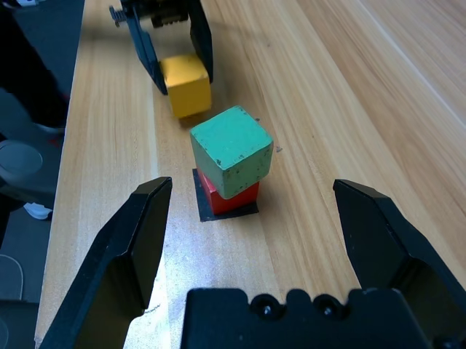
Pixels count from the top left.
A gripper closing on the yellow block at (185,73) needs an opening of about 3.9 cm.
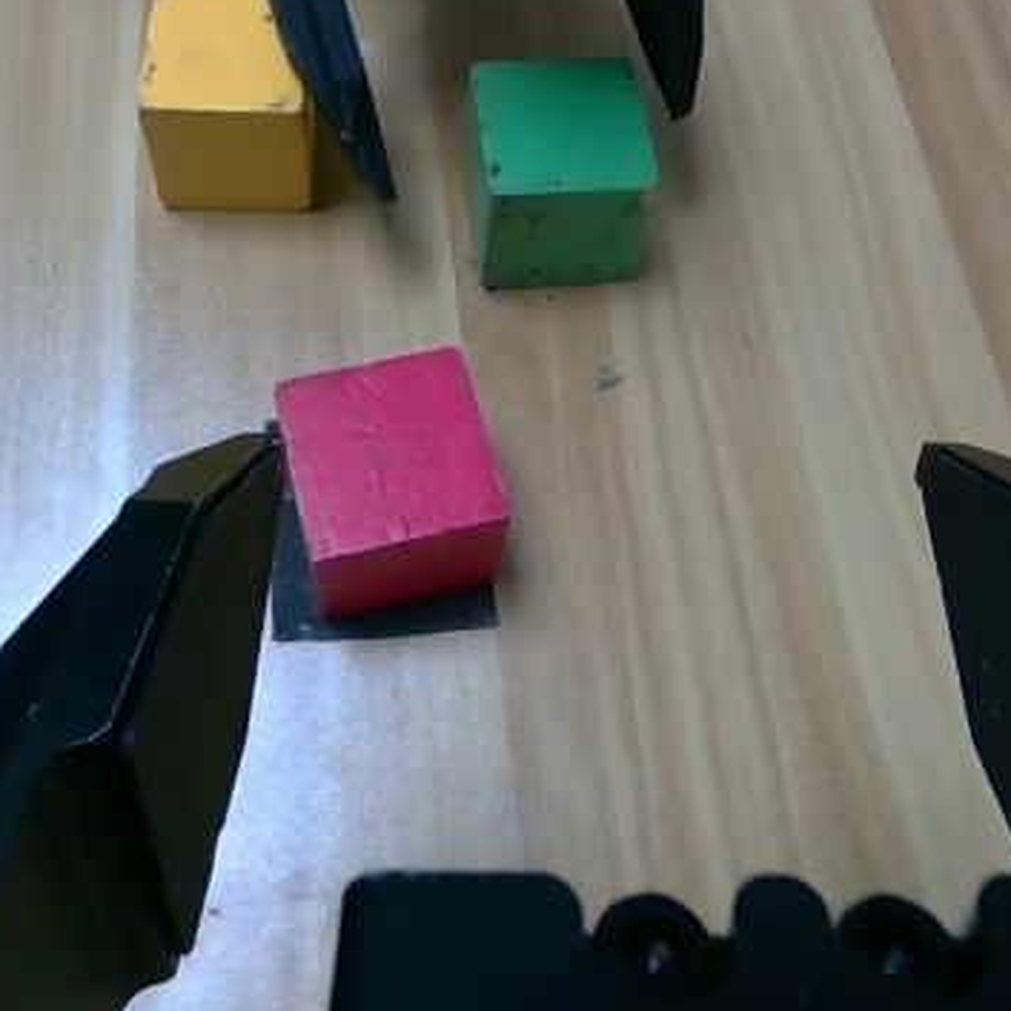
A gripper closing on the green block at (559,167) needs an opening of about 4.5 cm.
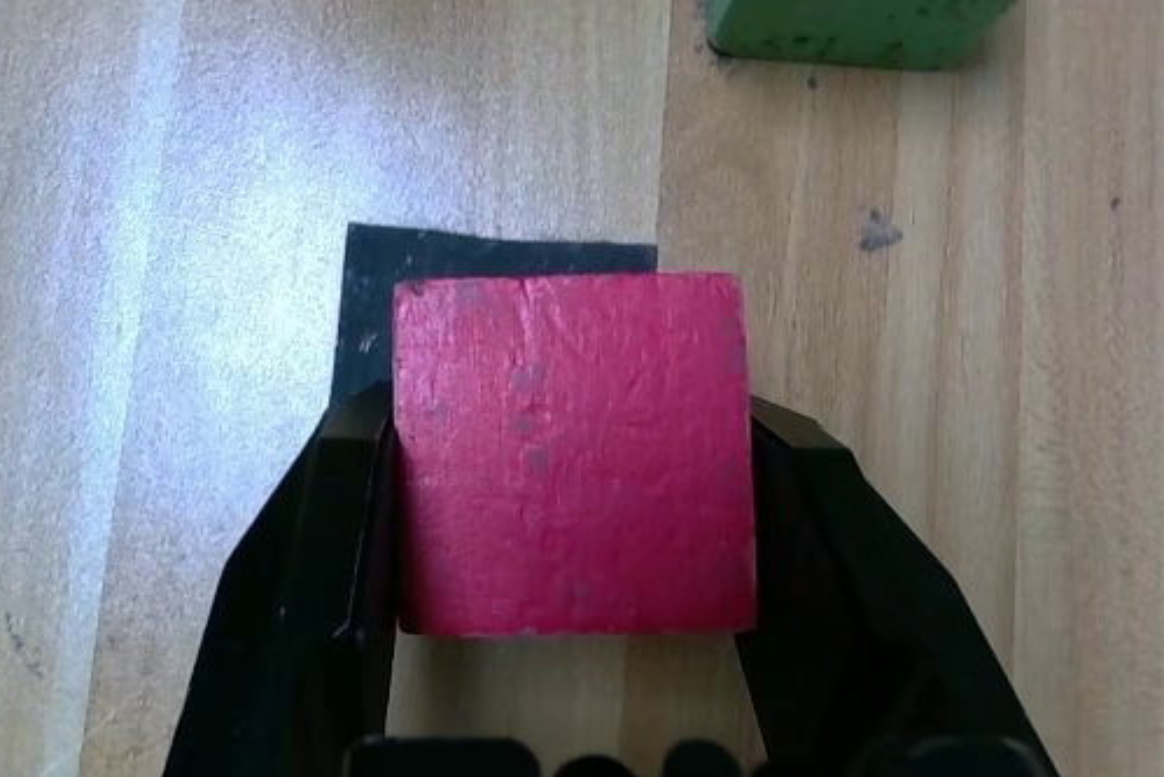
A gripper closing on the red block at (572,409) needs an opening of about 4.1 cm.
